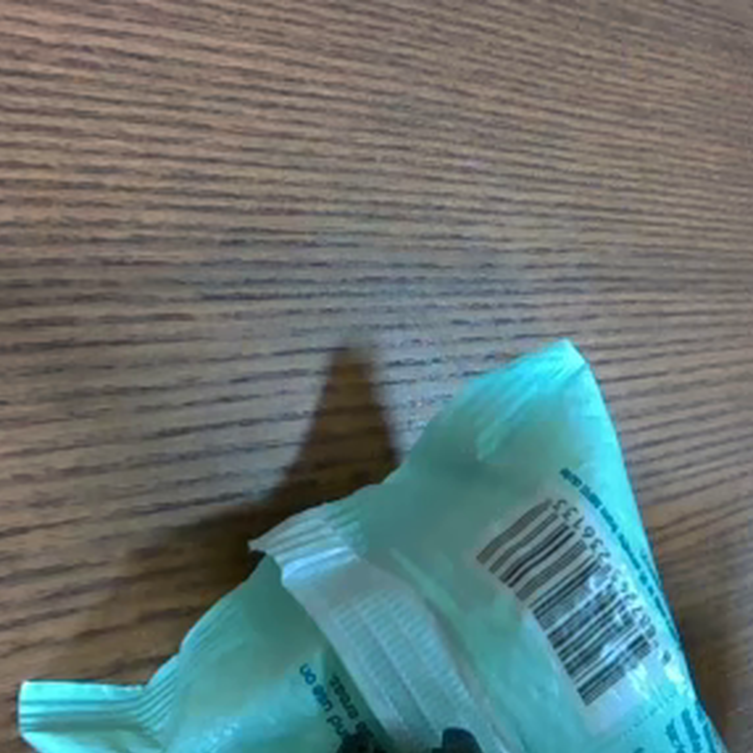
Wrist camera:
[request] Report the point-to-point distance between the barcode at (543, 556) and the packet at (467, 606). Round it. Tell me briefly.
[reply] From the barcode at (543, 556) to the packet at (467, 606) it is 1 cm.
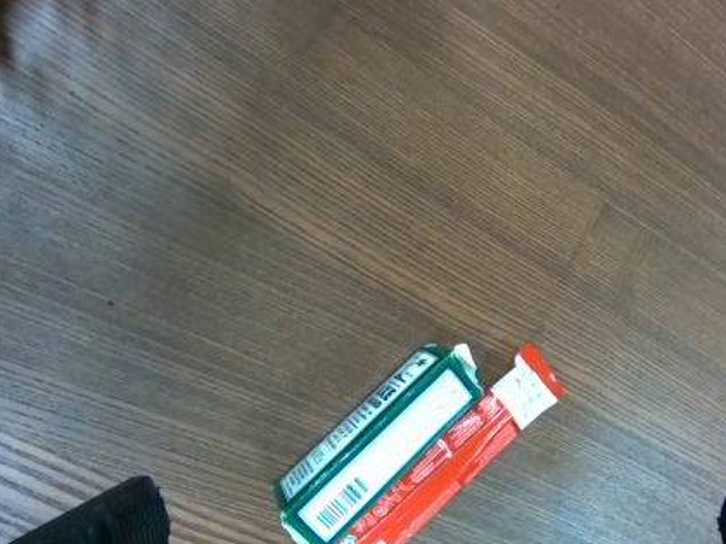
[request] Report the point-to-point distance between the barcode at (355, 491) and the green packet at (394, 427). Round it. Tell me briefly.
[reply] From the barcode at (355, 491) to the green packet at (394, 427) it is 3 cm.
